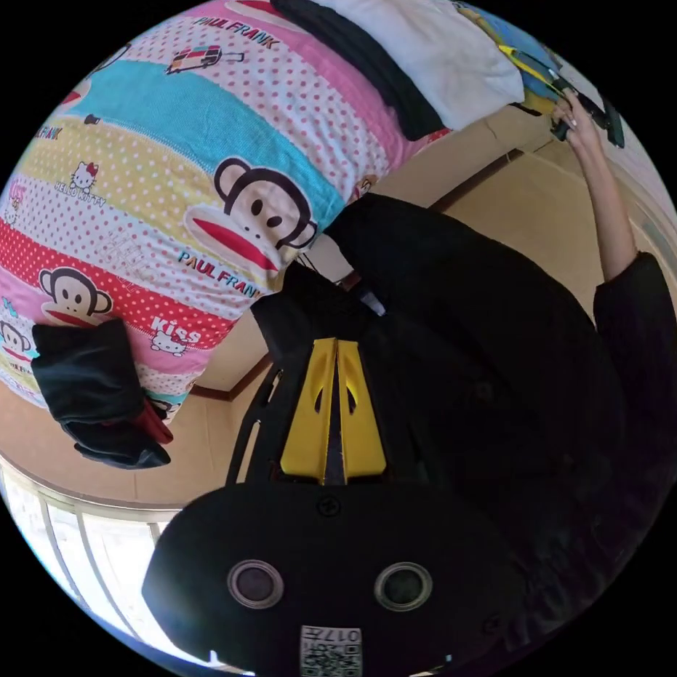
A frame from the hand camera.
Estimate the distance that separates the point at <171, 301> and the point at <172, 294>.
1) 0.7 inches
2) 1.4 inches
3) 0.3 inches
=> 1)
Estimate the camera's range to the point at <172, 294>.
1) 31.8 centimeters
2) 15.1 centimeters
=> 1)
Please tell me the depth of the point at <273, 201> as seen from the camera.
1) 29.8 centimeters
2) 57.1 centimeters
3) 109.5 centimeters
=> 1)
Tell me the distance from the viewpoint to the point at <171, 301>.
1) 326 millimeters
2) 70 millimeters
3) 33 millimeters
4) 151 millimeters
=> 1)
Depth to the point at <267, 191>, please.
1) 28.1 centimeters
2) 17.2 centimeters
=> 1)
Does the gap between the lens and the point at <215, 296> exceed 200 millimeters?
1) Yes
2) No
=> 1)
